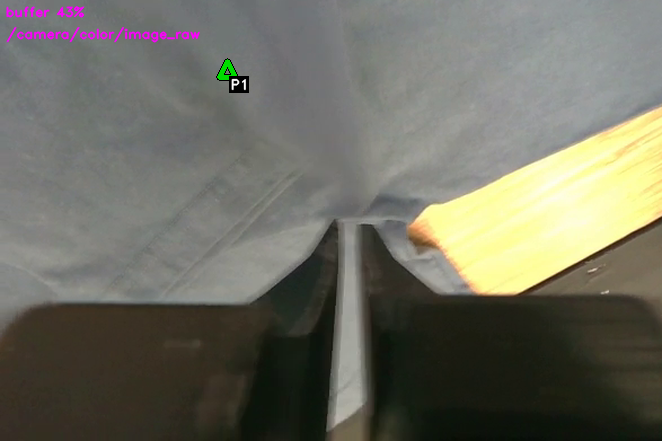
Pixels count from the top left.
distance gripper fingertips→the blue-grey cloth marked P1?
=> 7.4 centimeters
